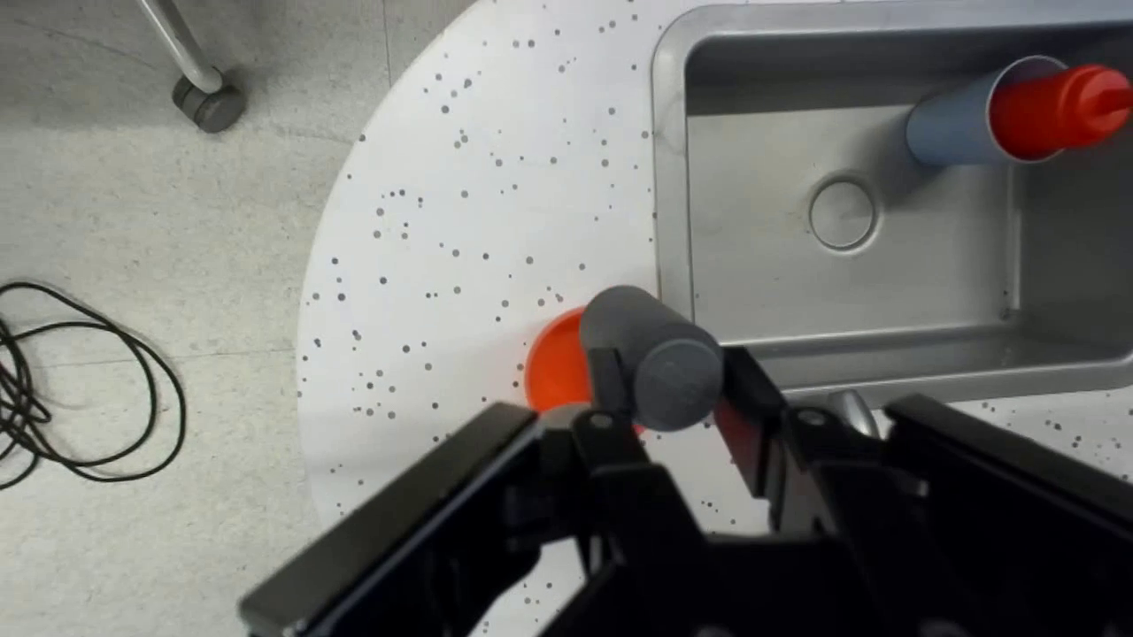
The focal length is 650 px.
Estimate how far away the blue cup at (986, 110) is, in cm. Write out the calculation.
Actual span ≈ 4.1 cm
Edge pixels: (985, 76), (988, 163)
Span in the image = sqrt((988 - 985)^2 + (163 - 76)^2) = 87 px
Depth = focal length * actual span / span in the image = 650 * 4.1 / 87 = 30.6 cm
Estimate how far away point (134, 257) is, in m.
0.801
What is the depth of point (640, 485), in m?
0.099
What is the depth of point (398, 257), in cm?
28.3
